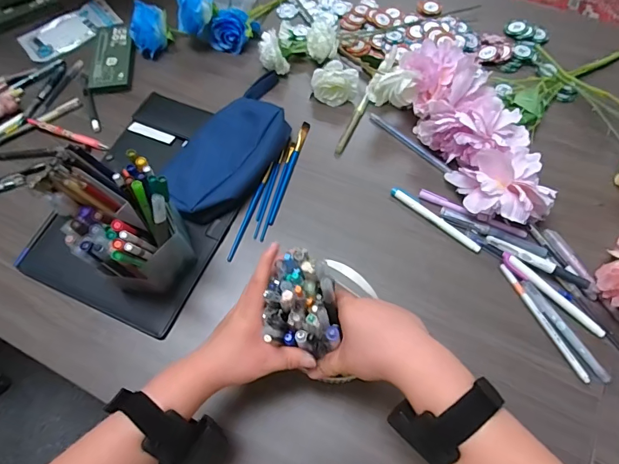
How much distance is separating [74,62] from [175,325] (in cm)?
51.9

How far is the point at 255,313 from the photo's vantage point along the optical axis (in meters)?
0.380

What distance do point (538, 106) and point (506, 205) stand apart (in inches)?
7.81

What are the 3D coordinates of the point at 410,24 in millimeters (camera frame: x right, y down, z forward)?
(177, -363, 720)

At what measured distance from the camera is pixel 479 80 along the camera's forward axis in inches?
22.91

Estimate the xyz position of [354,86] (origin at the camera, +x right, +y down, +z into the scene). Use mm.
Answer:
(70, -226, 637)

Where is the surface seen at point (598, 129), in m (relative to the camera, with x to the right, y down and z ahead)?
(0.427, -0.151, 0.609)

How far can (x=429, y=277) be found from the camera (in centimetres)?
53.2

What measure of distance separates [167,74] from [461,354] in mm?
653

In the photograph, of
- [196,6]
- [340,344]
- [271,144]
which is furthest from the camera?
[196,6]

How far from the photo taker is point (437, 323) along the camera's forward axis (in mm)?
512

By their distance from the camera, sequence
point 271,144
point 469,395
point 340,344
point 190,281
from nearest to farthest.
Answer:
point 469,395, point 340,344, point 190,281, point 271,144

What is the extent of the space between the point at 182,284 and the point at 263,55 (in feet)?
1.255

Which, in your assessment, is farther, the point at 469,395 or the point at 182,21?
the point at 182,21

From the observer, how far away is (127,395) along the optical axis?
1.160 feet

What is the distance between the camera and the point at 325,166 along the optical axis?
0.613 meters

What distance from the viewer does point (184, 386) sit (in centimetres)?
35.8

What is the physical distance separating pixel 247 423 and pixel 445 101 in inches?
18.99

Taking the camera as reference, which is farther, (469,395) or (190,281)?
(190,281)

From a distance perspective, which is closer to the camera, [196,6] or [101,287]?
[101,287]

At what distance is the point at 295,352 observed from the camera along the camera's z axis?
378 millimetres

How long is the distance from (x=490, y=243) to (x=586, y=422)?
219 mm

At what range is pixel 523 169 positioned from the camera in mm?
517
